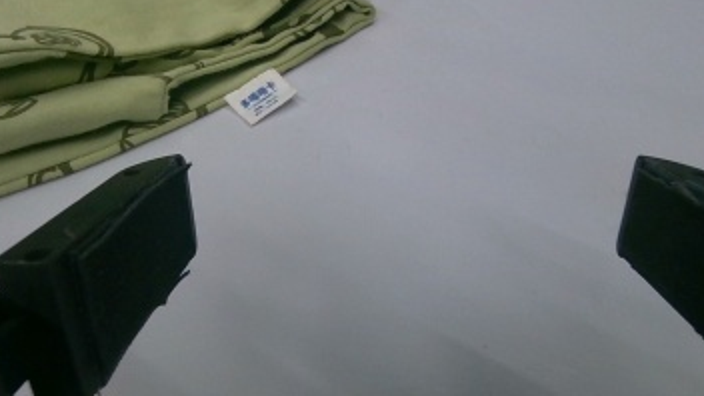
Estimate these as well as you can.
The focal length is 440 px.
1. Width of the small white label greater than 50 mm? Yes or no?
No
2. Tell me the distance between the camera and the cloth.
Roughly 175 mm
